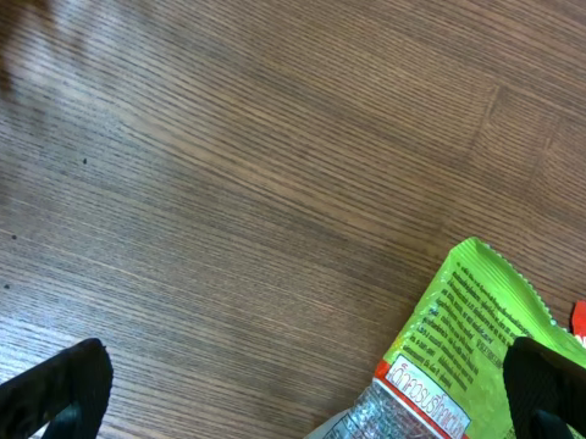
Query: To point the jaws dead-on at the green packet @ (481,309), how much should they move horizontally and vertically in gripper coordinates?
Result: 3.0 in to the right, then 1.5 in down
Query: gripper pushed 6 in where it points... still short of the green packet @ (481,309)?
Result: No
